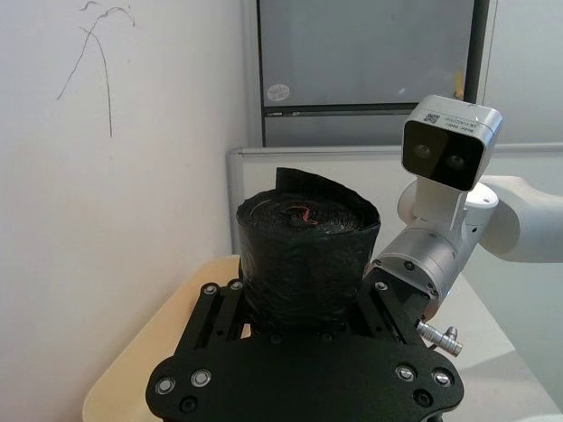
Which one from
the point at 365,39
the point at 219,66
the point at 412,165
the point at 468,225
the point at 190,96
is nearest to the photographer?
the point at 412,165

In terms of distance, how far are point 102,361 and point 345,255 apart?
38.7 cm

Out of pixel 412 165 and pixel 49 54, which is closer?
pixel 412 165

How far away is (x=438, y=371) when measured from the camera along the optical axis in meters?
0.109

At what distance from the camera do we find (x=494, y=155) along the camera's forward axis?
32.81 inches

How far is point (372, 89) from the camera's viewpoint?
1.052 metres

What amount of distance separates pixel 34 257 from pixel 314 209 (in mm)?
283

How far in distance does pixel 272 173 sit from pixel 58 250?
59.6 centimetres

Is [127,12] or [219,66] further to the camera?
[219,66]

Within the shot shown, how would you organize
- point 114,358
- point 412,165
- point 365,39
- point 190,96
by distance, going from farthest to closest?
point 365,39
point 190,96
point 114,358
point 412,165

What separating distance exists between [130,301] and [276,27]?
2.903ft

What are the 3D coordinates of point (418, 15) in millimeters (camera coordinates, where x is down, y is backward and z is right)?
(-545, -982, 383)

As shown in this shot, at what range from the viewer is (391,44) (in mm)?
1011

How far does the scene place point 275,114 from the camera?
109.0 cm

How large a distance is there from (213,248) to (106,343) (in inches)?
15.56

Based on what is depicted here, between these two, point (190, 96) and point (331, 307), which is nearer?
point (331, 307)

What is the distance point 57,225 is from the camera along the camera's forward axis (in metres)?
0.330

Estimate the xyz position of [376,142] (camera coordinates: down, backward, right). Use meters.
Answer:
(-0.212, -1.095, 0.292)

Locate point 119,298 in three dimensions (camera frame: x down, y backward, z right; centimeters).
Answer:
(10.7, -43.2, -19.7)

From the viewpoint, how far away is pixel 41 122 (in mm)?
308

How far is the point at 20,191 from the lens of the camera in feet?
0.947

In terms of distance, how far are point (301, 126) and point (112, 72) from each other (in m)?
0.743

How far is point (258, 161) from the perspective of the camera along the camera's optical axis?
0.873 meters
